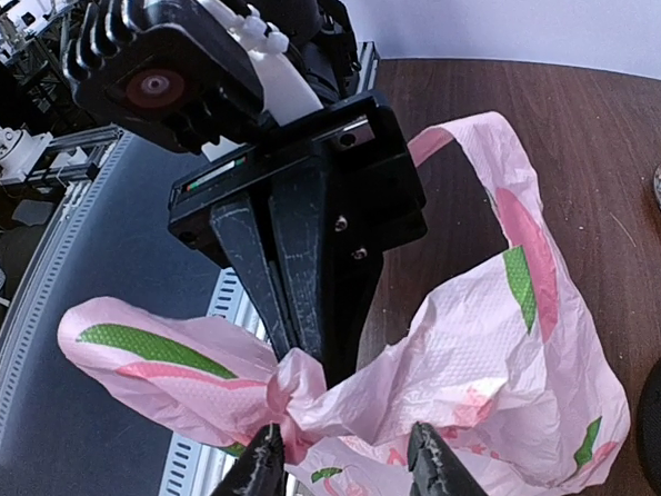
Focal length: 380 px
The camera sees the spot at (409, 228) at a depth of 16 centimetres.
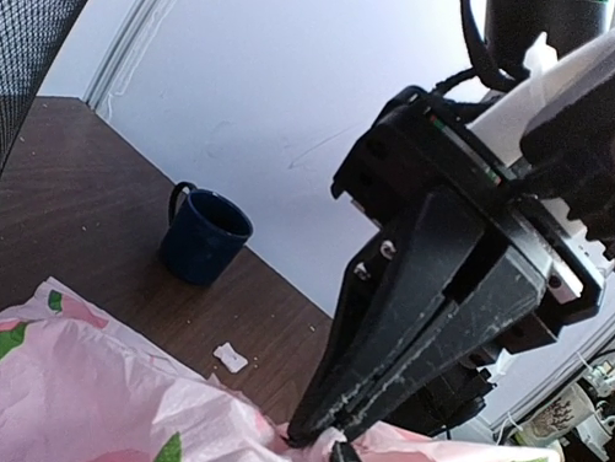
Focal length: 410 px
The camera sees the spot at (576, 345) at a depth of 61 centimetres.
